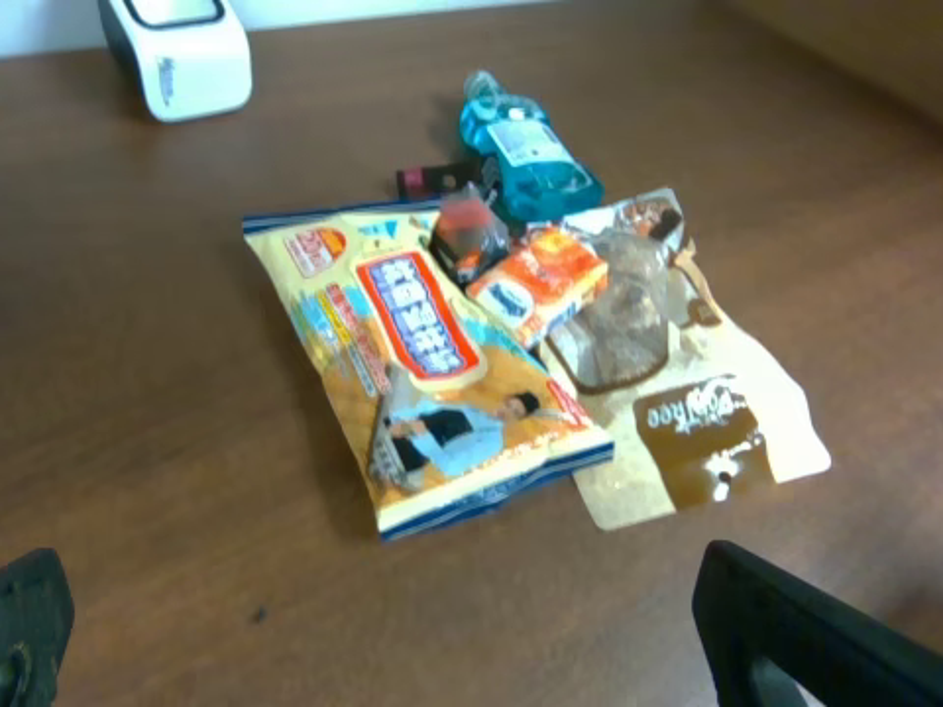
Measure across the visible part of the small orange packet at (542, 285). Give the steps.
Physical size: about 5.5 cm
Endpoints: (512, 252), (570, 316)
Size in the image = sqrt((570 - 512)^2 + (316 - 252)^2) = 86 px
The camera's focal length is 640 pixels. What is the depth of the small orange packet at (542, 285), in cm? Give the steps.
Depth = focal length * physical size / size in the image = 640 * 5.5 / 86 = 40.9 cm
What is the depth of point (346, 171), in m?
0.506
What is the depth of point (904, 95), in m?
0.770
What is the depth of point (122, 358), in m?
0.360
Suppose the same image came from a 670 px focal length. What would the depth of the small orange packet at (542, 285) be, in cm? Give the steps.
Depth = focal length * physical size / size in the image = 670 * 5.5 / 86 = 42.8 cm
